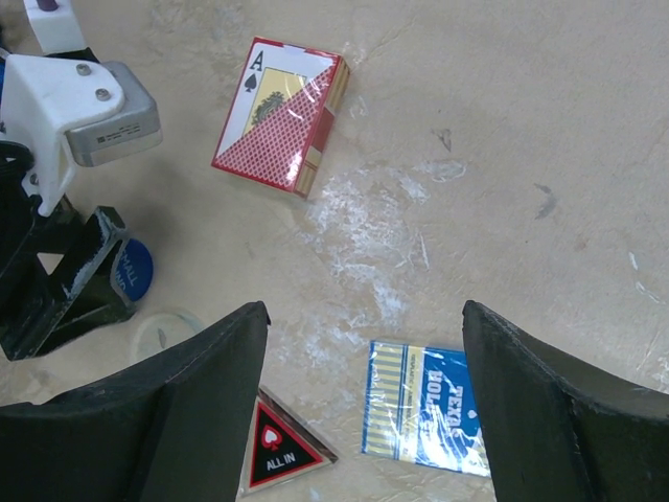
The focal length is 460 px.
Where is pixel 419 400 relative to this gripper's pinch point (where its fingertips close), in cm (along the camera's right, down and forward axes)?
(3.9, 5.4, 10.0)

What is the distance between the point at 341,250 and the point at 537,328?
127mm

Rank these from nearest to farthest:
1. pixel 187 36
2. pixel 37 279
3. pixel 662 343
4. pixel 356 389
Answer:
pixel 662 343 < pixel 37 279 < pixel 356 389 < pixel 187 36

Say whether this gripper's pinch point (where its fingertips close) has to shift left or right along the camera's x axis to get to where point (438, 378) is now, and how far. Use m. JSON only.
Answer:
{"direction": "right", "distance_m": 0.049}

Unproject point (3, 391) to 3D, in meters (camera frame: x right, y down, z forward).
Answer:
(-0.272, 0.116, 0.388)

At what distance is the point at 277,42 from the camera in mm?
296

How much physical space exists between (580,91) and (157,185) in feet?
0.960

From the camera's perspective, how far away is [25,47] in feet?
1.338

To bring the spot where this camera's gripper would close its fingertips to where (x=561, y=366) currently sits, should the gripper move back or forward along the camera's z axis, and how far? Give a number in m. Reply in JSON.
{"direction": "back", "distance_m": 0.060}

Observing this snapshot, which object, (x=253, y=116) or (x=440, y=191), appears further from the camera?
(x=253, y=116)

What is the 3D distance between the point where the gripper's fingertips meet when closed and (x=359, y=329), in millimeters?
139

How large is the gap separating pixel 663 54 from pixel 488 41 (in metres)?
0.095

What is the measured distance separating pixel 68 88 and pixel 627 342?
301 mm

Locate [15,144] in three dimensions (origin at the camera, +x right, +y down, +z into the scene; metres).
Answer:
(-0.148, -0.049, 0.220)

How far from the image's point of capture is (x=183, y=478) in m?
0.084

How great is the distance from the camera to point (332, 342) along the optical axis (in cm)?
29.0

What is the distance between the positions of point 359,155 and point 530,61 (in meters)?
0.116

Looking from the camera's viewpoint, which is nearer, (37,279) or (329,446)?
(37,279)

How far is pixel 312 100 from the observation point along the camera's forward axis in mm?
285

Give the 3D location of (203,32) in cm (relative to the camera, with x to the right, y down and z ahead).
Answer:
(-9.7, -16.2, 34.4)

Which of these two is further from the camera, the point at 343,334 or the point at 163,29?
the point at 163,29

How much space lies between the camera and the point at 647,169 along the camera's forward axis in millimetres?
234

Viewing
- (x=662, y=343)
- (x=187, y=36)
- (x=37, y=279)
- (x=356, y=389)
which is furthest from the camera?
(x=187, y=36)

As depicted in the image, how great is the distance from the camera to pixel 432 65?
28.1 cm

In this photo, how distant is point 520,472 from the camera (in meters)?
0.093

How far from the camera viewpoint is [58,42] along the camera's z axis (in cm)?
21.7

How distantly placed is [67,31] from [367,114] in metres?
0.164
